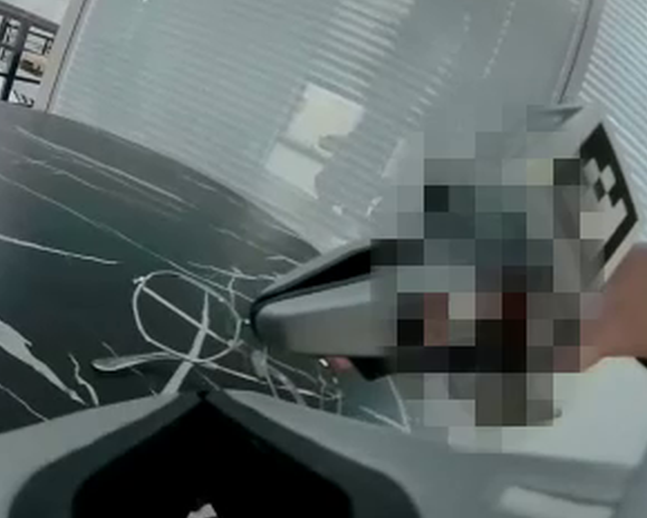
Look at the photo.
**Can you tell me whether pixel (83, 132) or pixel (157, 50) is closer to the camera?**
pixel (83, 132)

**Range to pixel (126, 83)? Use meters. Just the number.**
0.637

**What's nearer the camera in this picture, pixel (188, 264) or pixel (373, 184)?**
pixel (188, 264)

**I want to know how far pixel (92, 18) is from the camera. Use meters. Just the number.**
0.584

